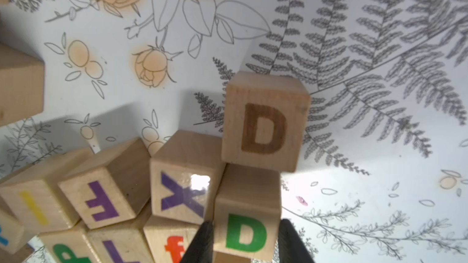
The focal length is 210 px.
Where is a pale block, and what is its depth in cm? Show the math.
Position in the image: (187, 165)
Endpoints: (150, 168), (219, 183)
Apparent size = √((219 − 150)² + (183 − 168)²) = 71 px
True size ≈ 3.0 cm
Distance = focal length × true size / apparent size = 210 × 3.0 / 71 = 8.9 cm
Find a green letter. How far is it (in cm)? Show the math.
Position in the image: (237, 220)
Endpoints: (227, 230), (266, 238)
Apparent size = √((266 − 227)² + (238 − 230)²) = 40 px
True size ≈ 1.8 cm
Distance = focal length × true size / apparent size = 210 × 1.8 / 40 = 9.4 cm
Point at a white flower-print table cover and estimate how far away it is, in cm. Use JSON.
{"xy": [392, 16], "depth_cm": 8.5}
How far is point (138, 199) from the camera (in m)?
0.104
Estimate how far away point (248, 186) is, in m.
0.097
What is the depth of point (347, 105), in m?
0.099
